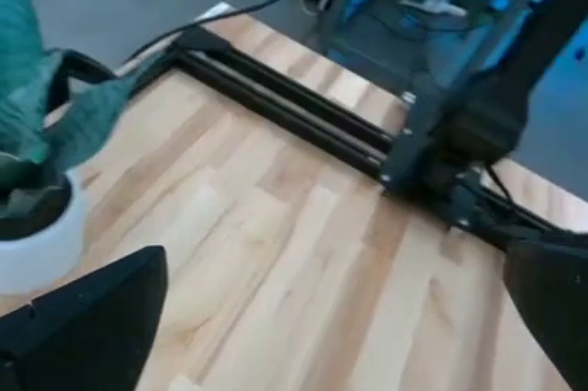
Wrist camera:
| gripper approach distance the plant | 124 mm |
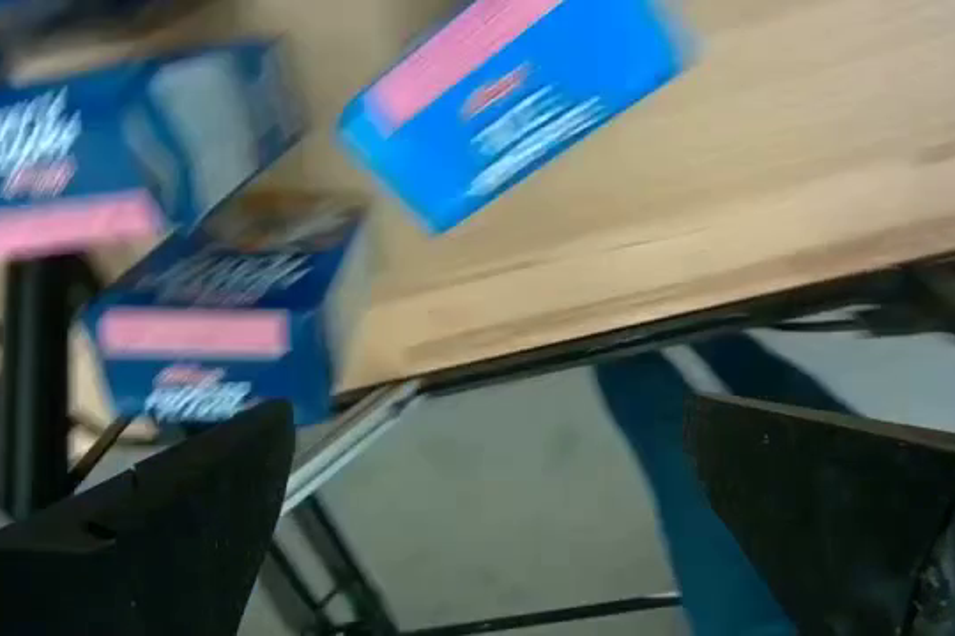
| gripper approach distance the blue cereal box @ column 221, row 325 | 70 mm |
